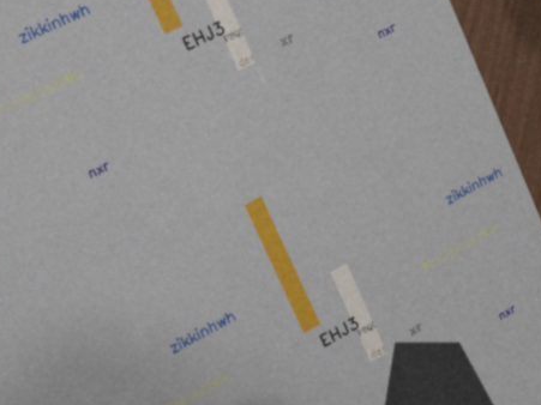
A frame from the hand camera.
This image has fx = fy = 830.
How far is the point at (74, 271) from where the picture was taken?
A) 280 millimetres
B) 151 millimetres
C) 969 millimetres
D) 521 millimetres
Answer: B) 151 millimetres
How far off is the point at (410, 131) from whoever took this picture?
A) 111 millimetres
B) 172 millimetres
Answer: B) 172 millimetres
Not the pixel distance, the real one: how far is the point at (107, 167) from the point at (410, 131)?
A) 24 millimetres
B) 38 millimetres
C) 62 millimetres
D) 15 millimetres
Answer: C) 62 millimetres
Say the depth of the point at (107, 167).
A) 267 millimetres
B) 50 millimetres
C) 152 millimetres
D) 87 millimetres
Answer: C) 152 millimetres
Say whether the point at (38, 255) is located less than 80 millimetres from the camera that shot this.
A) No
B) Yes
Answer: A) No
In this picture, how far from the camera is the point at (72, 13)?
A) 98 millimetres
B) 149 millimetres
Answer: B) 149 millimetres
